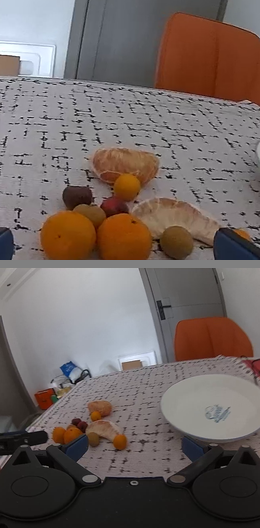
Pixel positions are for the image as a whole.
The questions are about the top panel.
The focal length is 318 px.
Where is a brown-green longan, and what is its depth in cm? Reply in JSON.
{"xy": [176, 242], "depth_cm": 23.6}
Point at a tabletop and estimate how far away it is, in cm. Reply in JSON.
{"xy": [16, 135], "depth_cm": 36.0}
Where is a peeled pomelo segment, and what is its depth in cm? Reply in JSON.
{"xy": [175, 218], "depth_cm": 26.6}
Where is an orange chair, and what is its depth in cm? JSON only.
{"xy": [218, 61], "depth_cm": 90.6}
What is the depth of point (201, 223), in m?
0.267
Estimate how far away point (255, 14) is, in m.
1.440
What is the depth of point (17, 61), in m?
1.619
